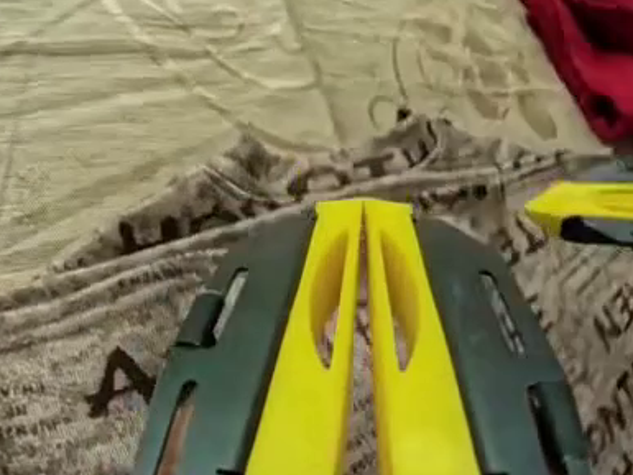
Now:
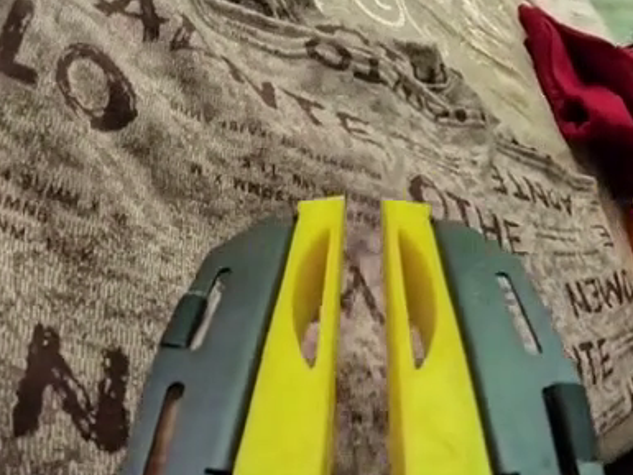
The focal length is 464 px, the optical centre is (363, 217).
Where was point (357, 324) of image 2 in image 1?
out of view
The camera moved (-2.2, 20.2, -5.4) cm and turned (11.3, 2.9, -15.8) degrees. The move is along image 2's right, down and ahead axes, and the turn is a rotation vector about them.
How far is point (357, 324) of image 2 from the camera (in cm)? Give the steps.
Match in image 1: out of view, so can't triangulate
Depth by eye ~ 21.2 cm
